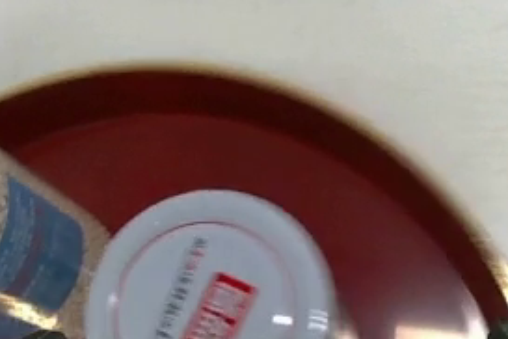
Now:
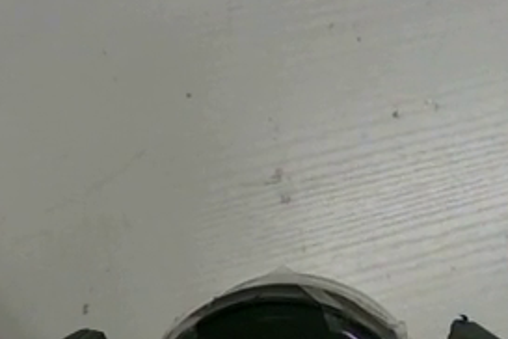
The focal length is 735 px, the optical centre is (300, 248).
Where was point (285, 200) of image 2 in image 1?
out of view
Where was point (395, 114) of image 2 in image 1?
out of view
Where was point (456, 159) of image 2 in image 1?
out of view
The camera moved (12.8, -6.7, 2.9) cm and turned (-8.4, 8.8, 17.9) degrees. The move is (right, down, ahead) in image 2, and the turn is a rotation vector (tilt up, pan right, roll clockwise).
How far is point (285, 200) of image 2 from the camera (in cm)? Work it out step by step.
In image 1: out of view, so can't triangulate
Depth ≈ 24.4 cm
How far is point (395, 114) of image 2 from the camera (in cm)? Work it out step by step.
In image 1: out of view, so can't triangulate
Depth ≈ 24.5 cm
